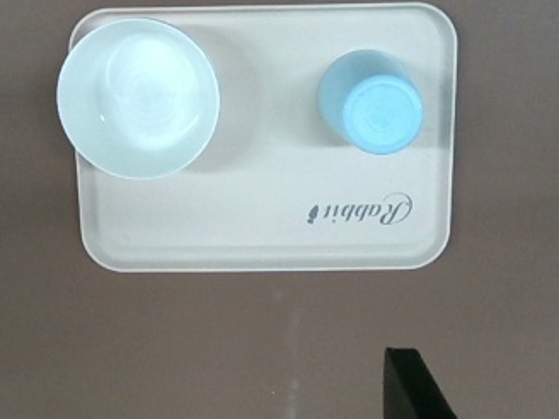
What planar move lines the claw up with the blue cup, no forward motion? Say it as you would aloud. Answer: Right ten centimetres, up four centimetres
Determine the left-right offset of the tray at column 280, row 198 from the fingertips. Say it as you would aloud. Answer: Right five centimetres
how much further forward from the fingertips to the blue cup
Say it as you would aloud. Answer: Twenty-nine centimetres
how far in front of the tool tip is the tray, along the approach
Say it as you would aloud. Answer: Thirty-eight centimetres
